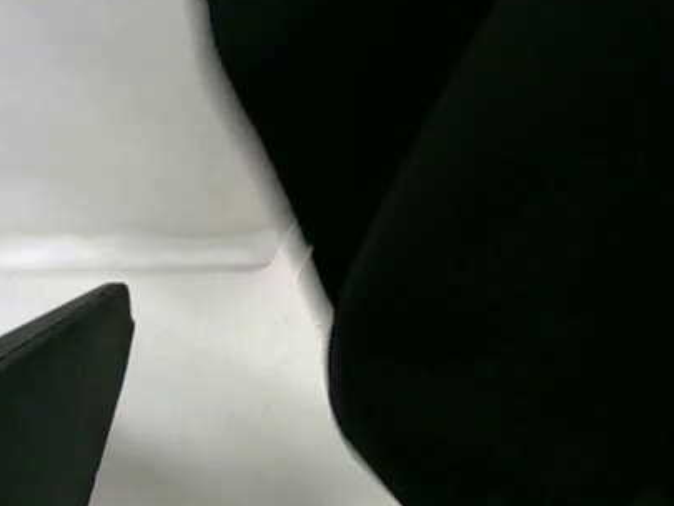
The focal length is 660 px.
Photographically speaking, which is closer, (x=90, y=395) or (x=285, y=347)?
(x=90, y=395)

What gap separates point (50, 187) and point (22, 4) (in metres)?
0.106

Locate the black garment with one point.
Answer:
(591, 138)

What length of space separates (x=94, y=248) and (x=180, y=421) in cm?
9.8

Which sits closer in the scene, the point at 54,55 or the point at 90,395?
the point at 90,395

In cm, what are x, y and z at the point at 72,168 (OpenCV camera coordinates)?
(-11.2, -3.6, 27.8)

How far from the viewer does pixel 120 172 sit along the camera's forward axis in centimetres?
29.0

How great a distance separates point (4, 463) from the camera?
9.6 centimetres

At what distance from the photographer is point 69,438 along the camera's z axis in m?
0.118

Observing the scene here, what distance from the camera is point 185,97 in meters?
0.254

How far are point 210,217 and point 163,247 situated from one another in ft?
0.105

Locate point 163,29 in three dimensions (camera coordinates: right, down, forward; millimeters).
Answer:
(-59, -76, 220)

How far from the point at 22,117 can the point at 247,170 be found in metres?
0.105

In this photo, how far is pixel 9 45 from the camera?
8.22 inches

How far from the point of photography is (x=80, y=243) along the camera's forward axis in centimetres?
33.2

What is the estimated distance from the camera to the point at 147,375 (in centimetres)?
32.3

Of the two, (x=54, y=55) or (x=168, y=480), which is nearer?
(x=54, y=55)

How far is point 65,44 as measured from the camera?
0.702 ft
